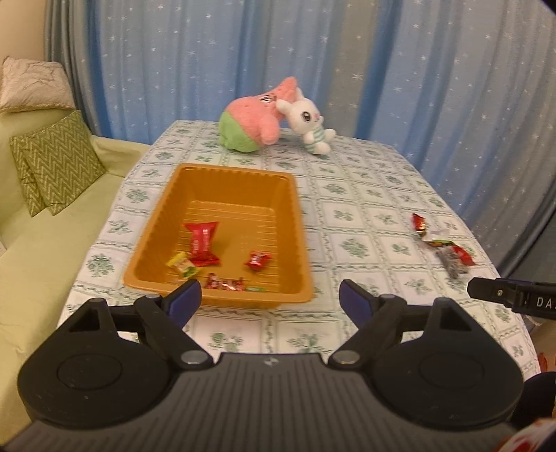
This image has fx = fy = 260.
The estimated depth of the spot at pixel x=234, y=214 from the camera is 46.1 centimeters.
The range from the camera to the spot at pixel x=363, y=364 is 5.7 centimeters.
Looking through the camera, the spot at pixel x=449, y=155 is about 87.0 centimeters away.
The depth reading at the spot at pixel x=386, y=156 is 78.4 centimeters.
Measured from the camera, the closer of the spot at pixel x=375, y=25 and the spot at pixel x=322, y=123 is the spot at pixel x=375, y=25.
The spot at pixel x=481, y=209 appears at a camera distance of 101.1 centimeters.
